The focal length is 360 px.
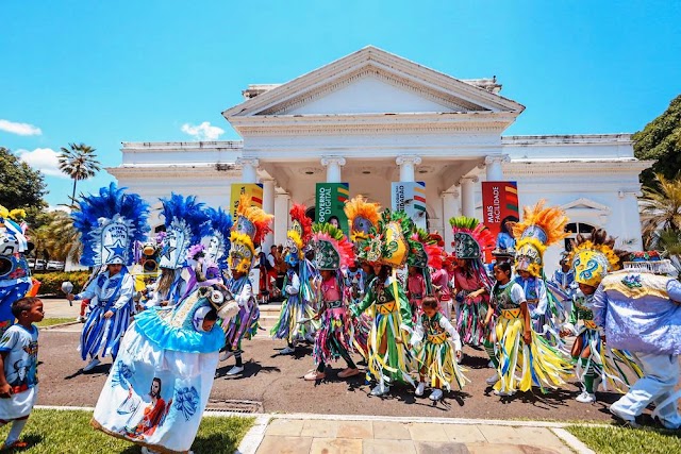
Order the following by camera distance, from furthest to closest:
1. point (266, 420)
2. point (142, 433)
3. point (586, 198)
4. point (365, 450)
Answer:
point (586, 198), point (266, 420), point (365, 450), point (142, 433)

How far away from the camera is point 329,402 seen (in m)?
4.85

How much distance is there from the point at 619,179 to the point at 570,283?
56.2ft

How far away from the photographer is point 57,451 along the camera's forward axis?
3363 millimetres

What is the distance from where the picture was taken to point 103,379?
19.6 ft

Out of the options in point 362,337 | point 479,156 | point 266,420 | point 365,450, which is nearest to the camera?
point 365,450

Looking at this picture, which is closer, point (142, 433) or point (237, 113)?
point (142, 433)

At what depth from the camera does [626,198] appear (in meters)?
19.9

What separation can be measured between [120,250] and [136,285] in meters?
1.68

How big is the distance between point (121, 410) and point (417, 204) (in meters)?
14.0

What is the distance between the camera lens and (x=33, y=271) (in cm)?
2759

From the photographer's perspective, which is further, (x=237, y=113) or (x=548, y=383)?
(x=237, y=113)

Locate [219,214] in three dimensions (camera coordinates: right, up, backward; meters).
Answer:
(-2.11, 0.22, -6.28)

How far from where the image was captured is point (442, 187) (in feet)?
72.0

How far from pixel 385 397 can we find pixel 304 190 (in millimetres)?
17920

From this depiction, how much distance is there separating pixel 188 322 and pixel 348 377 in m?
3.64

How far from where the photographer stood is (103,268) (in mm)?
6215

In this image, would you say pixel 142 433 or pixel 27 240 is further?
pixel 27 240

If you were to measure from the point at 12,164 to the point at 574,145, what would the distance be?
46926 mm

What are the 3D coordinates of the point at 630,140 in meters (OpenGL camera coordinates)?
(16.45, 4.89, -20.39)

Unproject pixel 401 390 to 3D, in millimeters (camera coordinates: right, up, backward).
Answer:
(901, -2413, -5293)

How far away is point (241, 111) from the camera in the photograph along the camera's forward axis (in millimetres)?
17484

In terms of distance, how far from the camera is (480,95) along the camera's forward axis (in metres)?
17.0
